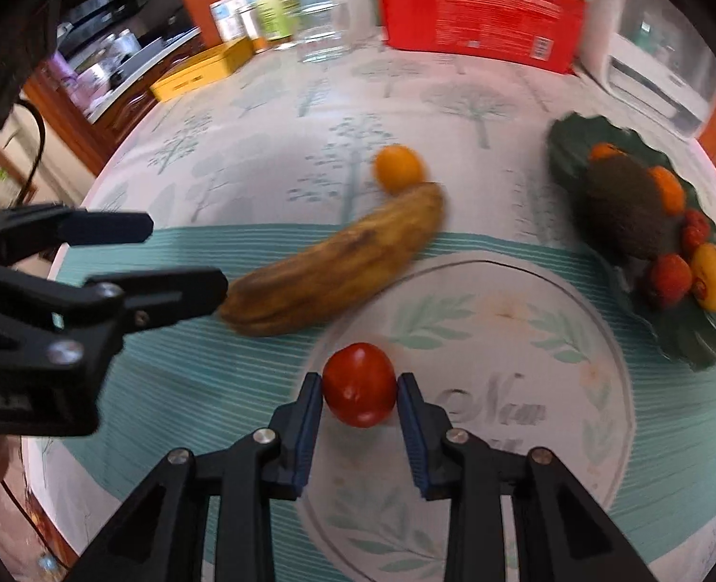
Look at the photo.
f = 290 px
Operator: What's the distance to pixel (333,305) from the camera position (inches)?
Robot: Relative to the camera, pixel (333,305) sits at a depth of 5.3 inches.
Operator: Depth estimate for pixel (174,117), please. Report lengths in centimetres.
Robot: The z-distance from the camera to pixel (174,117) is 31.6 centimetres.
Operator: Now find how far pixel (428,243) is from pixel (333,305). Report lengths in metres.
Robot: In the real scene, pixel (333,305) and pixel (428,243) are separated by 0.061 metres, point to point.
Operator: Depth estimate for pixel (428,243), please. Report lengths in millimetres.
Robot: The range from the camera to pixel (428,243) is 151 millimetres.
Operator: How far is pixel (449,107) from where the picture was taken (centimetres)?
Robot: The depth of pixel (449,107) is 22.0 centimetres.
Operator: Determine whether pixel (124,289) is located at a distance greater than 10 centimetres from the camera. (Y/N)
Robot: N
